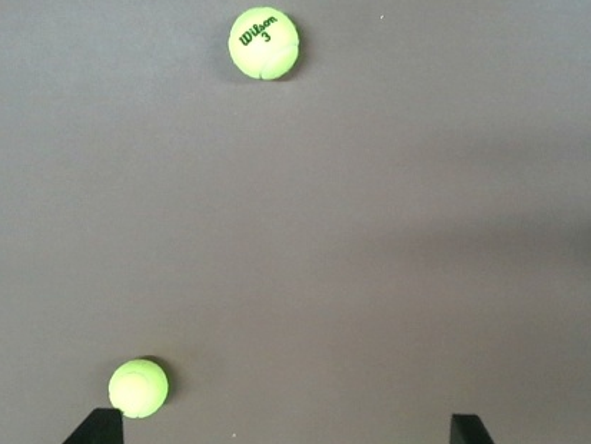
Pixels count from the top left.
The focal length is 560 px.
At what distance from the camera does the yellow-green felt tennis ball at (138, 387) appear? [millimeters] 640 mm.
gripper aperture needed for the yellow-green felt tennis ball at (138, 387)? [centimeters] 6.6 cm.
